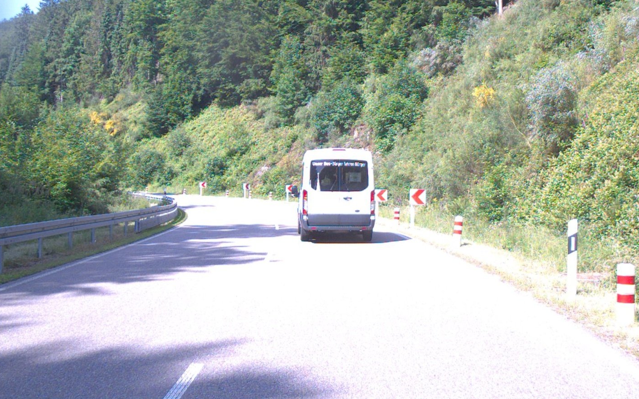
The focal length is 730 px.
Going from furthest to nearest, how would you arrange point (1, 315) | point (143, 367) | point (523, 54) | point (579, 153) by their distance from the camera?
point (523, 54) > point (579, 153) > point (1, 315) > point (143, 367)

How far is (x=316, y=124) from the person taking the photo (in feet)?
236

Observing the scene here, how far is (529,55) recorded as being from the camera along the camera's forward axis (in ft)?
126

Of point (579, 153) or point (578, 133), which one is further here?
point (578, 133)

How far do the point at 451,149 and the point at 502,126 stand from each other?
476 centimetres

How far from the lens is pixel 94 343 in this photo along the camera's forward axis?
7.23 m

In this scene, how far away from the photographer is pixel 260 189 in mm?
73650

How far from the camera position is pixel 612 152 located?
18.0 metres

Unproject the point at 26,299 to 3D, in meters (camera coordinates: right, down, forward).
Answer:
(-3.98, 1.30, 10.22)

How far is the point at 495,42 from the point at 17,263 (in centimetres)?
3936

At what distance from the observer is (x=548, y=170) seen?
75.5ft

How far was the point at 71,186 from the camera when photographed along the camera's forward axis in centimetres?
3003

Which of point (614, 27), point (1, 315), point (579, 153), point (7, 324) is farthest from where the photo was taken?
point (614, 27)

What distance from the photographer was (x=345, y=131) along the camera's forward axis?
70537mm

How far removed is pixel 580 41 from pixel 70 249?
88.4ft

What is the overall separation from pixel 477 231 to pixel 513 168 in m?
4.18

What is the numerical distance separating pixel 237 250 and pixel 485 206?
10.3 metres

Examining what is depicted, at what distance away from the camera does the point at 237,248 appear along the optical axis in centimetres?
1829

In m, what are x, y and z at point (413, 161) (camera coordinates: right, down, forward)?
(5.46, -2.11, 42.13)

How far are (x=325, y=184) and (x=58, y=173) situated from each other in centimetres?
1499

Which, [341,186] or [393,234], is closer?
[341,186]

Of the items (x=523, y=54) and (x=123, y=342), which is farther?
(x=523, y=54)

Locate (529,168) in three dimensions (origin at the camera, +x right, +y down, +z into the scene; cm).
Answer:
(713, -101, 2447)
